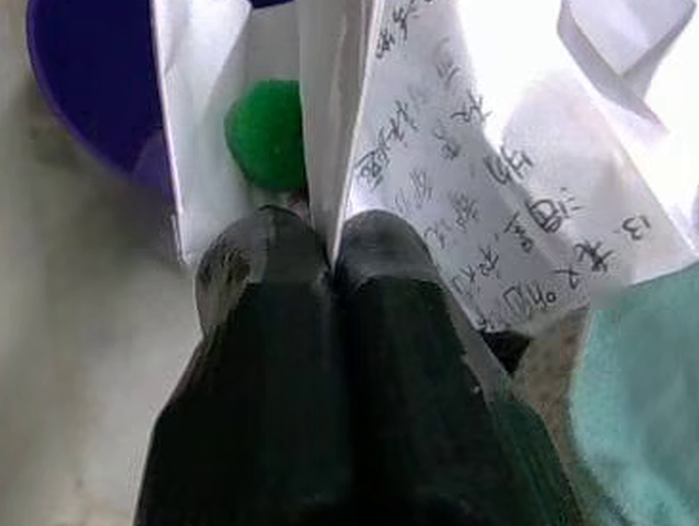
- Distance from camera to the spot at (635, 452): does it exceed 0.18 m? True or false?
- true
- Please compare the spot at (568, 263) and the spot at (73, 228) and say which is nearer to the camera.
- The spot at (568, 263) is closest.
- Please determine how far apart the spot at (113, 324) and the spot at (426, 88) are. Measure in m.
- Roughly 0.695 m in a straight line.
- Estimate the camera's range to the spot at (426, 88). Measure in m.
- That's 0.114 m.
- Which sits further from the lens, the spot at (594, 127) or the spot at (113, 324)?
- The spot at (113, 324) is more distant.
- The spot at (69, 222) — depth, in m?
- About 0.782 m.
